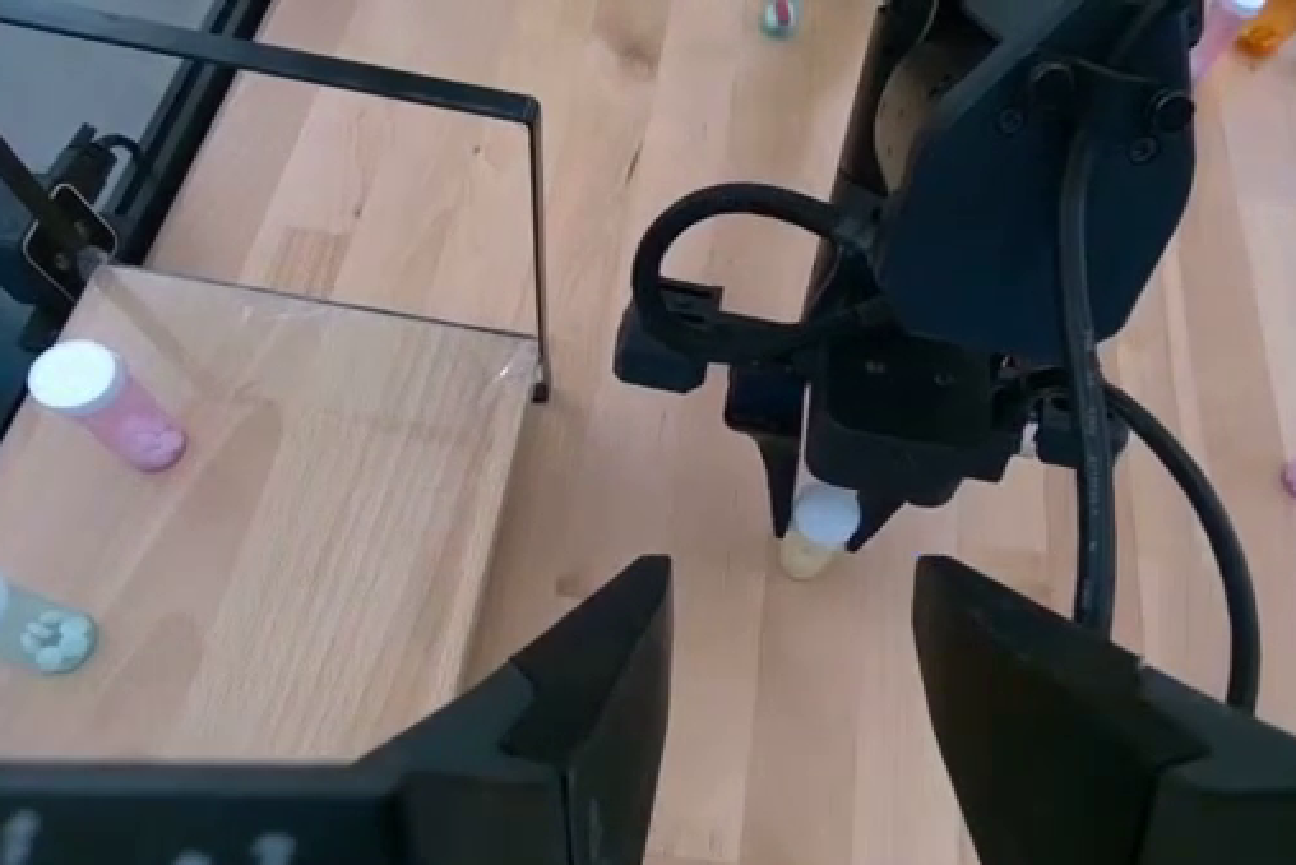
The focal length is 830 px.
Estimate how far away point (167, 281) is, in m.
0.362
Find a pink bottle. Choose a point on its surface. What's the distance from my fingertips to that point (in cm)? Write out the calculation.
Where the fingertips would meet: at (780, 596), depth ≈ 10.9 cm
Pink bottle: at (80, 384), depth ≈ 27.5 cm
Forward = object depth − fingertip depth = 27.5 − 10.9 = 16.6 cm
Right of the fingertips ≈ -21.8 cm
Down from the fingertips ≈ -4.2 cm
Total distance = √(forward² + right² + down²) = √(16.6² + (-21.8)² + (-4.2)²) = 27.7 cm
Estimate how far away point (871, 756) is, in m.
0.361
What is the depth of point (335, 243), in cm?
43.2
